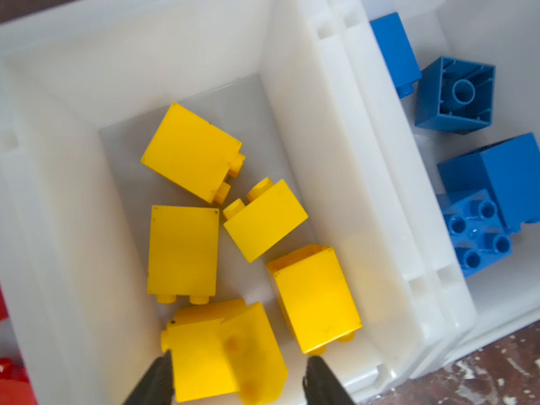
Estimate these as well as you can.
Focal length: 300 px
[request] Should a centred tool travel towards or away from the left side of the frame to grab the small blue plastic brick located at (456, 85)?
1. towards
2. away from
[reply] 2.
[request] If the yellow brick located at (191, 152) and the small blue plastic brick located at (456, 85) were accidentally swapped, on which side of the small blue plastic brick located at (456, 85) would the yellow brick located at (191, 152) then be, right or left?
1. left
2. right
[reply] 2.
